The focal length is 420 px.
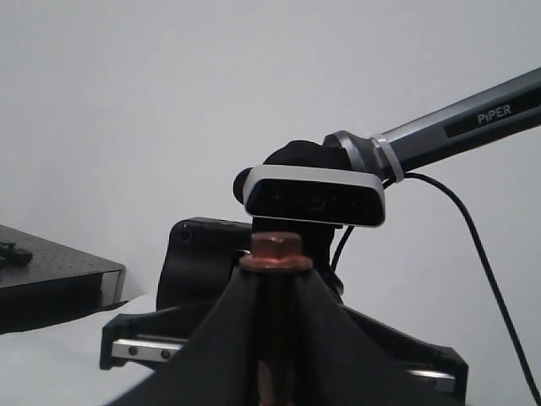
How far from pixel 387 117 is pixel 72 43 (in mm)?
719

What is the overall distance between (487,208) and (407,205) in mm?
110

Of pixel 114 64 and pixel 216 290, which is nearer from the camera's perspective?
pixel 216 290

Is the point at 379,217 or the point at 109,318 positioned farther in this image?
the point at 109,318

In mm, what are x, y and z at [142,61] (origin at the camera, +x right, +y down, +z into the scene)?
(-267, -258, 873)

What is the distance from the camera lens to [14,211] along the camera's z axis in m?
1.008

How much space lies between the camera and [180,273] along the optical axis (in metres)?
0.236

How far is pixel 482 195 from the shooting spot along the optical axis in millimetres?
610

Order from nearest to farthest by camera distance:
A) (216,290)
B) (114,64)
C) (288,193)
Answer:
(288,193), (216,290), (114,64)

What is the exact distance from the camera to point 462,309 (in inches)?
24.38

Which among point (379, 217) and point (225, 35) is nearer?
point (379, 217)

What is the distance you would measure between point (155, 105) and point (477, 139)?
2.328 ft

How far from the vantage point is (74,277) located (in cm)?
75.6

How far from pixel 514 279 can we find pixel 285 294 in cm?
60.2

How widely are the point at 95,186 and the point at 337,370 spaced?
0.931 metres

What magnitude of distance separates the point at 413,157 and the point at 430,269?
43.2 centimetres

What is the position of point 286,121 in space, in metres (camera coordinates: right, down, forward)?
(0.028, -0.114, 0.741)

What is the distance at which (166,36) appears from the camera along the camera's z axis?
33.58 inches

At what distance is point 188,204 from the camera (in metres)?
0.817

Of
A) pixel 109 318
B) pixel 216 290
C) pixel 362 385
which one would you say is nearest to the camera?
pixel 362 385

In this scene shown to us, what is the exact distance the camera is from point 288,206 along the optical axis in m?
0.201

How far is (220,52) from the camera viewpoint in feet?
2.630

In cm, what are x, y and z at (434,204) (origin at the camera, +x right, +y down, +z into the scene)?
(24.7, 2.9, 63.6)
